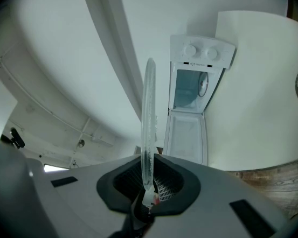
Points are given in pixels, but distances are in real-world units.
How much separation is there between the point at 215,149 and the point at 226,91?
0.900ft

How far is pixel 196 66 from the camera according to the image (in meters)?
0.28

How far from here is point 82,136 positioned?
203.7cm

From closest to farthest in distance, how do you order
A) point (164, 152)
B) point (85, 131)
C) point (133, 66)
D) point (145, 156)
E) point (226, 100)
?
1. point (145, 156)
2. point (226, 100)
3. point (164, 152)
4. point (133, 66)
5. point (85, 131)

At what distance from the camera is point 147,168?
9.5 cm

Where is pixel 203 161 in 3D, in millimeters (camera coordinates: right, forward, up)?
(287, 362, -232)

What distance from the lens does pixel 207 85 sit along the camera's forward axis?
0.38 metres

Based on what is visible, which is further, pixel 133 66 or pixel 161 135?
pixel 161 135

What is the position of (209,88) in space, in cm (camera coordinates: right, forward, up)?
(31.9, 35.2, 16.0)

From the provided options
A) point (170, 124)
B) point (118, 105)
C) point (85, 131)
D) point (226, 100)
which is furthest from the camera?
point (85, 131)

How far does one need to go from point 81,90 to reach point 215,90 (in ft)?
5.07

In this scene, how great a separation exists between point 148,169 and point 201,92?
574 mm

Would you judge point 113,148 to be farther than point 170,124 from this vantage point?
Yes

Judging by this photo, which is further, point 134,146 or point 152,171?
point 134,146

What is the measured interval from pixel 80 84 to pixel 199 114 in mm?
1393

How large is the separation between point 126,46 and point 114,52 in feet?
0.39

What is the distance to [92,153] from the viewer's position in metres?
2.48

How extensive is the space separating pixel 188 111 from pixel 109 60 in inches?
28.20

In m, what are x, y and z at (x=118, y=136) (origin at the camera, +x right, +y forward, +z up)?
(-1.345, 3.500, -0.809)

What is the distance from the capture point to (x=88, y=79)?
75.9 cm

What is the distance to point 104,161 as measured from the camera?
3095 millimetres

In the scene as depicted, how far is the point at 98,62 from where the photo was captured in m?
0.55

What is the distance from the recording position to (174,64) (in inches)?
11.81
